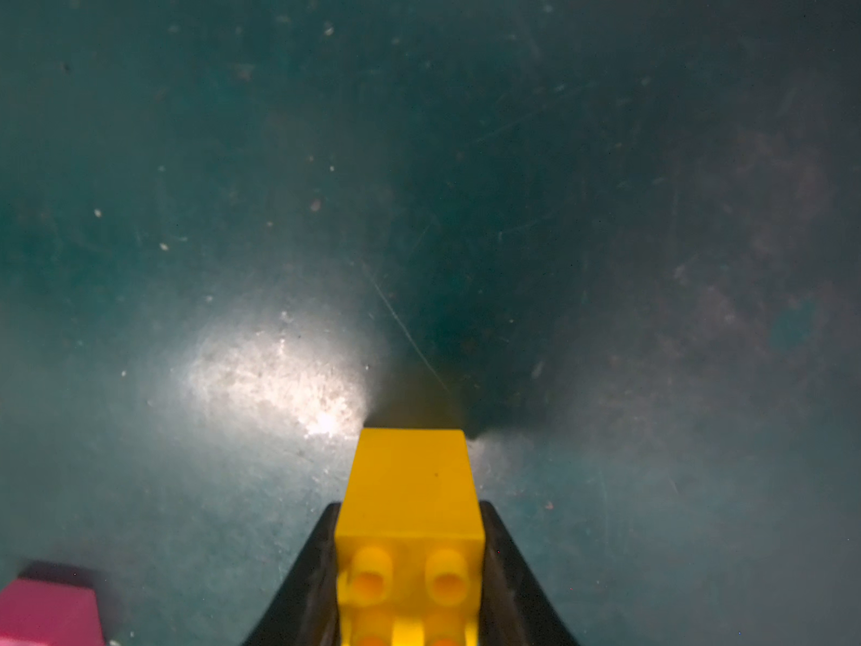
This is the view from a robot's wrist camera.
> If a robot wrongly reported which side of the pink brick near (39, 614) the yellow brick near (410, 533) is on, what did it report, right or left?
left
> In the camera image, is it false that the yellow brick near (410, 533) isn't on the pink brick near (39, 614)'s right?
yes
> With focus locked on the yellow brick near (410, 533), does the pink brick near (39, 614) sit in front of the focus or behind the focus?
behind the focus
